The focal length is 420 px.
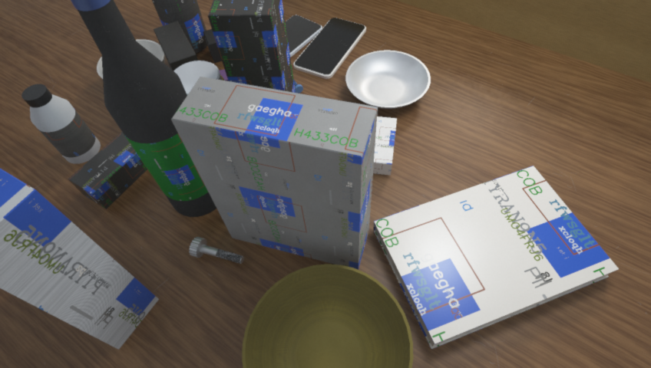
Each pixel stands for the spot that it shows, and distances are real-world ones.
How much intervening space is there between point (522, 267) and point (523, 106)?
282mm

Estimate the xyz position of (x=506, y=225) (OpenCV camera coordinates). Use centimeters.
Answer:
(21.4, 4.9, 49.2)

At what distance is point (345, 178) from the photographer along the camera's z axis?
34.4cm

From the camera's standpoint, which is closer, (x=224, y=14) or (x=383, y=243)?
(x=224, y=14)

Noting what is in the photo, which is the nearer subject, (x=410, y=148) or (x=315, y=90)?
(x=410, y=148)

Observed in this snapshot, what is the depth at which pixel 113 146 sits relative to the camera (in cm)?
57.5

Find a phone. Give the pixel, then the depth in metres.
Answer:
(330, 47), 0.718 metres

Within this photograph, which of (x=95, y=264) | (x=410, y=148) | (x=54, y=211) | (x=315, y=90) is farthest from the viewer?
(x=315, y=90)

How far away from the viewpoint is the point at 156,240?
531mm

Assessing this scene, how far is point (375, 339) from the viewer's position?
43.8 centimetres

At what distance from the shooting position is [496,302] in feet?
1.448

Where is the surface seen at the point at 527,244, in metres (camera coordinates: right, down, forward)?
(0.231, 0.070, 0.477)

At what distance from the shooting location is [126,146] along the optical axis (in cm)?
57.3

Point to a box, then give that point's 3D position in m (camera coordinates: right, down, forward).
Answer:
(253, 42), at (-0.080, -0.159, 0.467)

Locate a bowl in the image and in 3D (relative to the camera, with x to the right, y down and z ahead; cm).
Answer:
(388,79), at (10.1, -16.9, 67.2)

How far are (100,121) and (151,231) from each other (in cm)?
23.7

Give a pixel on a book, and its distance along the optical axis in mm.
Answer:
(488, 254), 473 mm

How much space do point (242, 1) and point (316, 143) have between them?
22.8 centimetres

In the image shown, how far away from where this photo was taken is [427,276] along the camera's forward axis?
1.514 ft

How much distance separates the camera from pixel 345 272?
0.447 m

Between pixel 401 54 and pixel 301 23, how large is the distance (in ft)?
0.683
